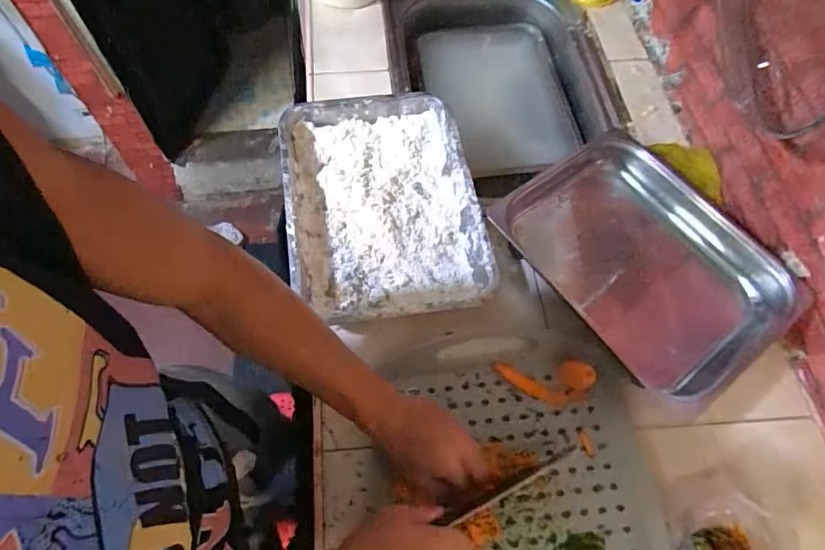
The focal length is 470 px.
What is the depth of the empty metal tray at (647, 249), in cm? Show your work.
Edge pixels: (558, 162), (748, 366)
True size ~ 37.1 cm
Size in the image = sqrt((748 - 558)**2 + (366 - 162)**2) = 279 px
Distance = focal length * true size / size in the image = 470 * 37.1 / 279 = 62.5 cm
